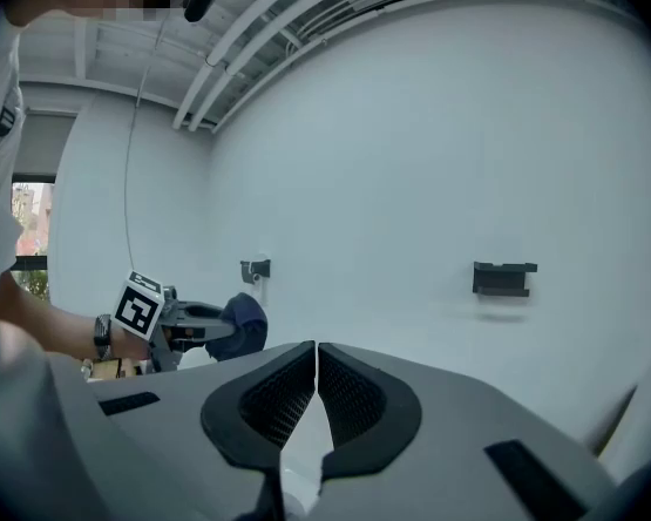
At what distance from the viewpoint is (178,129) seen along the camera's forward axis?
122.6cm

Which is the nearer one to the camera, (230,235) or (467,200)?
(467,200)

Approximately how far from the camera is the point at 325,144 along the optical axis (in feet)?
2.44

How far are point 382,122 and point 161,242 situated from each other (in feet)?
6.13

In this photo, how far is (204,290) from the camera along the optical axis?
5.050ft

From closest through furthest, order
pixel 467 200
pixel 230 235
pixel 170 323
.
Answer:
pixel 170 323
pixel 467 200
pixel 230 235

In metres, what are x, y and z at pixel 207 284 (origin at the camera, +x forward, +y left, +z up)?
(1.551, 1.178, -0.247)

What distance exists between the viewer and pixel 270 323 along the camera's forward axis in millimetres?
1003

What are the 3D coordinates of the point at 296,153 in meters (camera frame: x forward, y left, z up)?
(0.850, 0.155, 0.578)

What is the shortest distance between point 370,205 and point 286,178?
0.51m

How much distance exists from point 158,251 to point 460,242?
6.693 ft

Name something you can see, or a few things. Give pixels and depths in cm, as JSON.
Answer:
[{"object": "cloth", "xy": [242, 319], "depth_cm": 26.2}]

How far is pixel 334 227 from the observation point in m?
0.73

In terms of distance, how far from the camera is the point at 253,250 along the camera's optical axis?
106.4 centimetres

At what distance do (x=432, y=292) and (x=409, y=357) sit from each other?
24.9 centimetres

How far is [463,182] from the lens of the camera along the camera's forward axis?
454 mm

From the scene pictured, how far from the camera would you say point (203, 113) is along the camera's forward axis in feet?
3.65

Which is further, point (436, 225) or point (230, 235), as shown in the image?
point (230, 235)
